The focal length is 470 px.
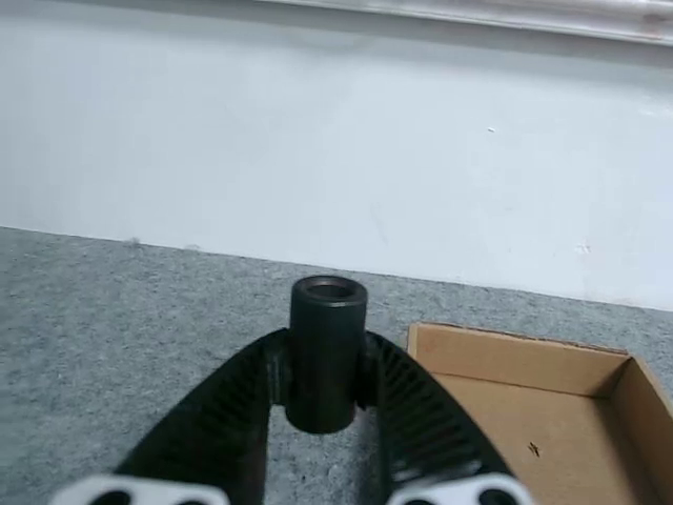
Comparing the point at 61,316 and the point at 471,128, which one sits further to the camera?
the point at 471,128

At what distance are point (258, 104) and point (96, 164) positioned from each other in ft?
0.568

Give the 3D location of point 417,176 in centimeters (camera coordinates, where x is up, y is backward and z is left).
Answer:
(7.1, -44.1, -6.5)

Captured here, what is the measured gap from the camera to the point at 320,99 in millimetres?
418

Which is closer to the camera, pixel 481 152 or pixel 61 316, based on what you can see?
pixel 61 316

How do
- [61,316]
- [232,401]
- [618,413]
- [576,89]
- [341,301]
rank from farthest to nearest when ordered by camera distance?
1. [576,89]
2. [61,316]
3. [618,413]
4. [341,301]
5. [232,401]

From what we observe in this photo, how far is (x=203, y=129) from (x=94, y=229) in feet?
0.541

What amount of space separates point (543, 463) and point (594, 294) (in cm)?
25.0

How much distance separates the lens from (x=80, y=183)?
469 millimetres

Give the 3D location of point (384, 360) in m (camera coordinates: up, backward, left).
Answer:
(-0.027, -0.119, -0.009)

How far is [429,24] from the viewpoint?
1.272 feet

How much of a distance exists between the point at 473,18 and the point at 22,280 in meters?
0.431

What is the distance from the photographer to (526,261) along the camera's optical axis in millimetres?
468

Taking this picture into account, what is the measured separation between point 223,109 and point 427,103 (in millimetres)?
182

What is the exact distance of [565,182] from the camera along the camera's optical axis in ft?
1.421

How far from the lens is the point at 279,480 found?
25.5 cm

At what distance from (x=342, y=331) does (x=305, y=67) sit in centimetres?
34.3

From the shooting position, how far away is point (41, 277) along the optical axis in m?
0.415

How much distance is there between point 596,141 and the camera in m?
0.416

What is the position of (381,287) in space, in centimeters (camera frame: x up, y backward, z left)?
(-3.3, -45.5, -3.1)

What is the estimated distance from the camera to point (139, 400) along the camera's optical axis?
0.972 feet

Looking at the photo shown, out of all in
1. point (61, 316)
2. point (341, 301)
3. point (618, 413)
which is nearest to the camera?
point (341, 301)
